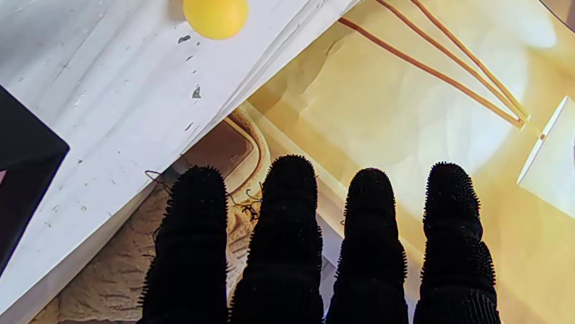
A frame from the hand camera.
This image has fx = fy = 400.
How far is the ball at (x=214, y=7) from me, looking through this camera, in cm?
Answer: The depth is 25.0 centimetres.
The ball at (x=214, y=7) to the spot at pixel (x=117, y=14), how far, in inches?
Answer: Close to 2.1 inches.
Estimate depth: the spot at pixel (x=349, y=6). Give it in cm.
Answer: About 59.0 centimetres from the camera.
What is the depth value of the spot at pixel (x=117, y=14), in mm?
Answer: Roughly 228 millimetres from the viewpoint.
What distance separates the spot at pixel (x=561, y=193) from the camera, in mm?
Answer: I'd say 613 millimetres.
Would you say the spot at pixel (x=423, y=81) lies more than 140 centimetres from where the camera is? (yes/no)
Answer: no
